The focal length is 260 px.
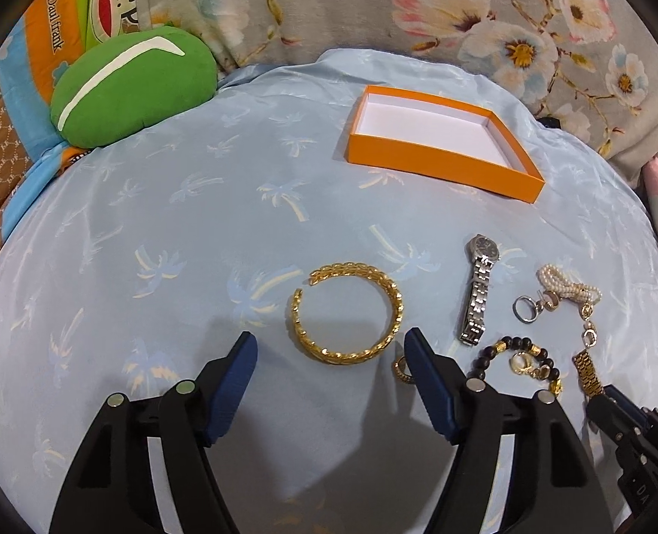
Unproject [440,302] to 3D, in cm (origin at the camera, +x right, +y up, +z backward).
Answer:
(6.5, -2.1, -14.3)

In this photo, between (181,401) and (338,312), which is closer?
(181,401)

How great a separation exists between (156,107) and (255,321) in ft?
1.413

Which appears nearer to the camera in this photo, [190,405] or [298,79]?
[190,405]

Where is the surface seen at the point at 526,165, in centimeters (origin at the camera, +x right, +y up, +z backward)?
(22.6, 11.6, -22.3)

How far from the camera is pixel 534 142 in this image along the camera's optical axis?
30.4 cm

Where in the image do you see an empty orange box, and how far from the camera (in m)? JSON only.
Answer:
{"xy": [440, 151], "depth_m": 0.201}

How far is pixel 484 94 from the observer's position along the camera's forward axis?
1.120 ft

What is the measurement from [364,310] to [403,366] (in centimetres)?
3.6

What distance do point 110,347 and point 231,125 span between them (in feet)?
0.966

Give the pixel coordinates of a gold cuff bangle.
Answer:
[348,310]

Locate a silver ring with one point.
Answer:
(524, 308)

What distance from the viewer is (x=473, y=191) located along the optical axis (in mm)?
218

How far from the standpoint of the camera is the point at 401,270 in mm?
157

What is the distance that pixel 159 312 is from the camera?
0.129 metres

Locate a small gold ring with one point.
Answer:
(398, 371)

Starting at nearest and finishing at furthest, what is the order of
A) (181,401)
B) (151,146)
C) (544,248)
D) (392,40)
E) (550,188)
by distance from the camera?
(181,401) < (544,248) < (550,188) < (151,146) < (392,40)

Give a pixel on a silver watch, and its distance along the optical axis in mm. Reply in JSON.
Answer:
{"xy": [480, 285], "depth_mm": 144}

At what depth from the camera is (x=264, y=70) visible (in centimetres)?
41.8

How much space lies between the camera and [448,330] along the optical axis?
0.131 m

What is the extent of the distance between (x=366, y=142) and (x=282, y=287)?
15.0cm

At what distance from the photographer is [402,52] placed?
0.361 metres

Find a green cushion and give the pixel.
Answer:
(130, 88)
